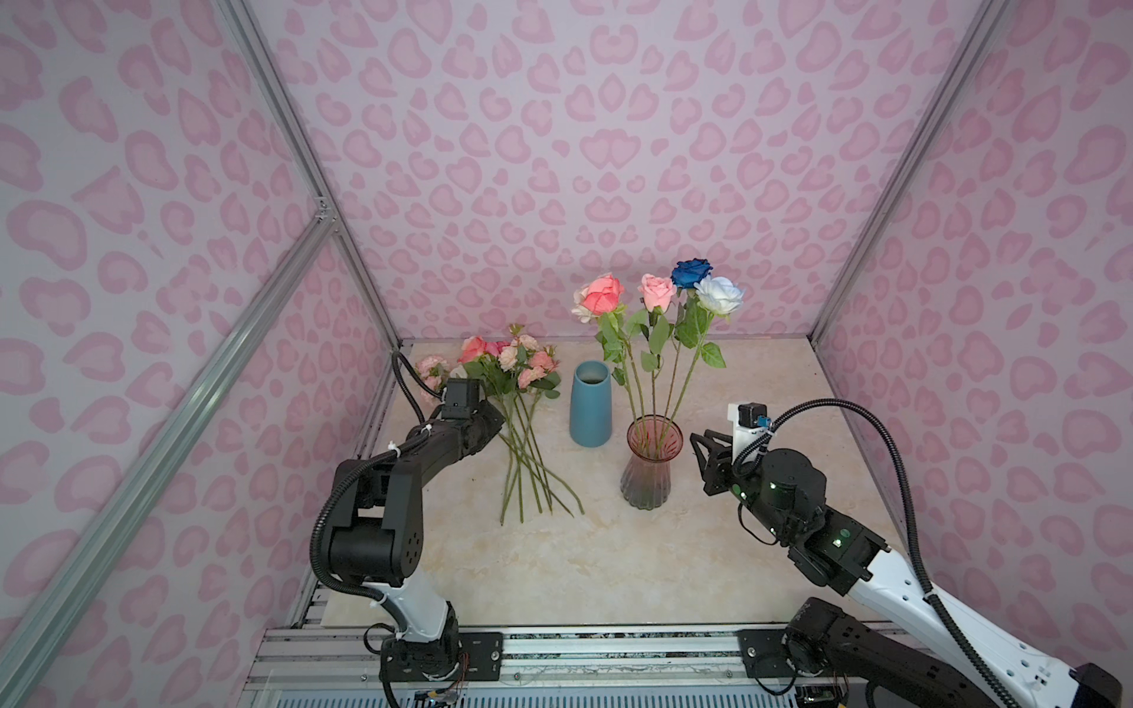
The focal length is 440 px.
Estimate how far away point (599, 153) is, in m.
0.900
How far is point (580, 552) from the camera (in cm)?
86.9
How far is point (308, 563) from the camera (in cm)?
90.2
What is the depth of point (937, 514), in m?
0.863
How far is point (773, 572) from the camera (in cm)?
84.5
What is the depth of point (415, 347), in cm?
123.8
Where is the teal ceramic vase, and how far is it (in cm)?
(590, 402), 91.2 cm
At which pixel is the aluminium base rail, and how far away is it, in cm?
(491, 666), 73.5 cm
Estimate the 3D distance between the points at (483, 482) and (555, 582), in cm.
26.0
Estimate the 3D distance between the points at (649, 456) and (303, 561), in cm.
73.0
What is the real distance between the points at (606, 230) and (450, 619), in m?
0.831
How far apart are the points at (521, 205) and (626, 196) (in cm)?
23.4
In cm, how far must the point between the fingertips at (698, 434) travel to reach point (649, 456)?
9.0
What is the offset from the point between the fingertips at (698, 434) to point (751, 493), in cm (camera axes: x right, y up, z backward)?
4.0, -6.6, 12.4
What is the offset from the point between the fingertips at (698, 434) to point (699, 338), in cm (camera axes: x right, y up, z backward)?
-0.4, 15.9, 1.9
